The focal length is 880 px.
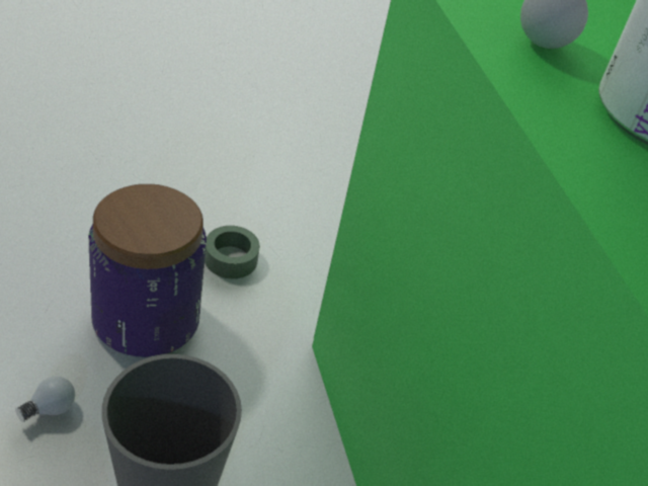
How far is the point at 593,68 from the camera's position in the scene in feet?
1.372

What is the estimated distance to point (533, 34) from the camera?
414mm

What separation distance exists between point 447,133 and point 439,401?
145 mm

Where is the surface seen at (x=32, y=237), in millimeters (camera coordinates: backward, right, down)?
(-750, -249, -5)

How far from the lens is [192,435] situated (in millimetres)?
585

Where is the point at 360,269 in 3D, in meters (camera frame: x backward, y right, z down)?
(-0.582, 0.025, 0.018)

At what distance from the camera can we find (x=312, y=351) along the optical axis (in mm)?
708

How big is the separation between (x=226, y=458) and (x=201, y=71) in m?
0.553

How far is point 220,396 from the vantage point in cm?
54.8

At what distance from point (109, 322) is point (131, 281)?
0.181 feet

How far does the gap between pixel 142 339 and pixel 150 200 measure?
0.343 ft

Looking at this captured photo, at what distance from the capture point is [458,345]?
1.467ft

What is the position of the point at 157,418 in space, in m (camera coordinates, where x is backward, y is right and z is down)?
(-0.575, -0.109, 0.115)

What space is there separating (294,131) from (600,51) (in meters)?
0.515

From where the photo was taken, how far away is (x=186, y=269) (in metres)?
0.624

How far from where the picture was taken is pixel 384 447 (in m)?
0.563

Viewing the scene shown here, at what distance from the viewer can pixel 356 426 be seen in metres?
0.614
